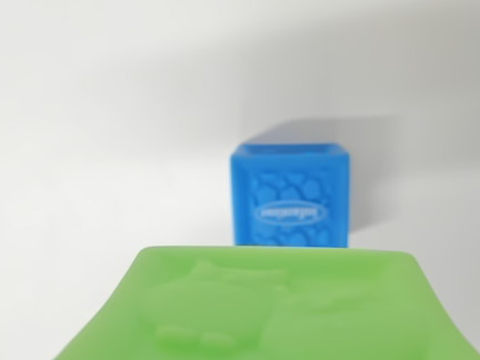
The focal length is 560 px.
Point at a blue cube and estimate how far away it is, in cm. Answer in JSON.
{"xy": [290, 187], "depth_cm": 25.8}
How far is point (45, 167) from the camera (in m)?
0.305
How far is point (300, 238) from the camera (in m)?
0.265
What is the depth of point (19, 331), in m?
0.334
